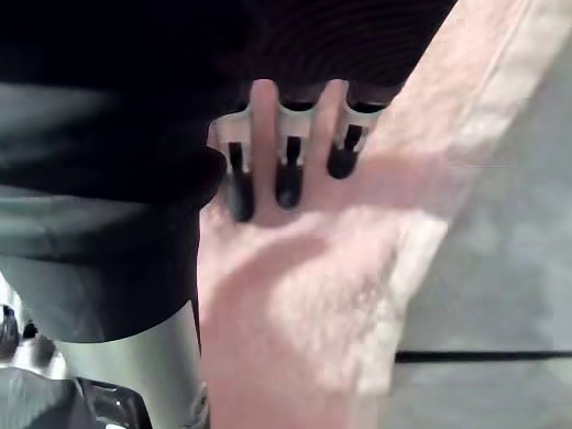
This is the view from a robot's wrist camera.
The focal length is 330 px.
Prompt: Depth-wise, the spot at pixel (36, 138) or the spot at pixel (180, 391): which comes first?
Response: the spot at pixel (36, 138)

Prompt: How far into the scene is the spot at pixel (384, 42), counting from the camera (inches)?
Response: about 3.0 in

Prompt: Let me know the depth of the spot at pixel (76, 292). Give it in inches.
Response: about 2.5 in

